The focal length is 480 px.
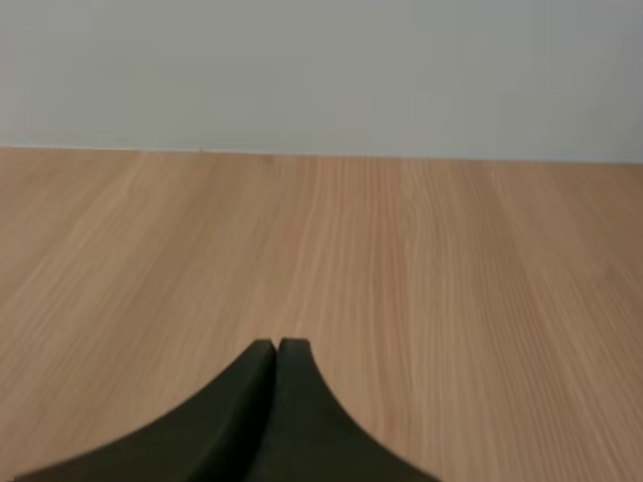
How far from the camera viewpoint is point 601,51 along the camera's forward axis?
399 mm

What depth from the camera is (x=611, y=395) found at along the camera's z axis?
25.4 cm

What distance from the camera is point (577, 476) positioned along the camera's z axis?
0.22 m

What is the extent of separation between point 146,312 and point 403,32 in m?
0.30

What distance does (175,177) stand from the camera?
45.1cm

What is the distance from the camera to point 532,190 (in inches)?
16.54

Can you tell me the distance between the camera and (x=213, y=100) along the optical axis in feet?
1.51

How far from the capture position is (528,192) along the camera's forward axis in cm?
41.7

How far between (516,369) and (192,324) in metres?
0.20

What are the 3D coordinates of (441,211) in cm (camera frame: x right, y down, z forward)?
(10.0, -2.5, 39.7)

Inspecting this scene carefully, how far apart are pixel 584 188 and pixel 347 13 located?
10.20 inches

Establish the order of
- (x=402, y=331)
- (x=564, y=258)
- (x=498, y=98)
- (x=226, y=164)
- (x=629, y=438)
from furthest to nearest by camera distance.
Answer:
(x=226, y=164) > (x=498, y=98) > (x=564, y=258) > (x=402, y=331) > (x=629, y=438)

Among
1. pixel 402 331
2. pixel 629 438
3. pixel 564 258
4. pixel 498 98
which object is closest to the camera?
pixel 629 438

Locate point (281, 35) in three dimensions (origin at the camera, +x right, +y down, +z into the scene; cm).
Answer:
(-3.5, -18.0, 41.5)

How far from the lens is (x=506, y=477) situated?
0.727ft

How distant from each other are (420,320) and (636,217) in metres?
0.22

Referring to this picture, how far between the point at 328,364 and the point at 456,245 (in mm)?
145

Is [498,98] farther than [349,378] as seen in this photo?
Yes

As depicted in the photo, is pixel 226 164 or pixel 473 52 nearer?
pixel 473 52

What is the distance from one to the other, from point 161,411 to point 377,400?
0.11 meters

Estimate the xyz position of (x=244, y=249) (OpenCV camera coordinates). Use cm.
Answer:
(-5.7, 0.6, 36.2)

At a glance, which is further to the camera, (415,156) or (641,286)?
(415,156)

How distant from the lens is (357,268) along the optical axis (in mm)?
343
